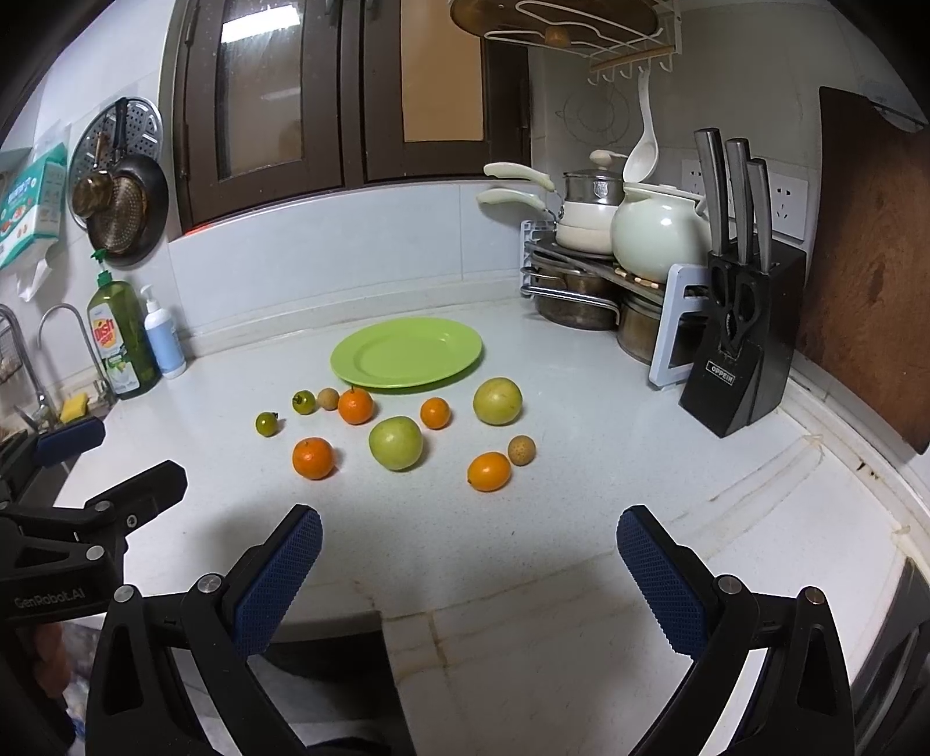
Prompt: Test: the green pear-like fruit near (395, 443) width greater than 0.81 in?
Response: Yes.

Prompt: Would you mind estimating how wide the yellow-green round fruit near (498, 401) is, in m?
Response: About 0.052 m, judging by the image.

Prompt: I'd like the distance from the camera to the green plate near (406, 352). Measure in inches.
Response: 20.7 in from the camera.

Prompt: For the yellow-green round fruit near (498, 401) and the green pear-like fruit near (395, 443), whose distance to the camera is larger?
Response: The yellow-green round fruit is more distant.

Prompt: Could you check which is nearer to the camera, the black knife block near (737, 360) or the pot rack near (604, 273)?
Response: The black knife block, I think.

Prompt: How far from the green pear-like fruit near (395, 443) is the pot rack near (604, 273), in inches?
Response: They're about 14.8 in apart.

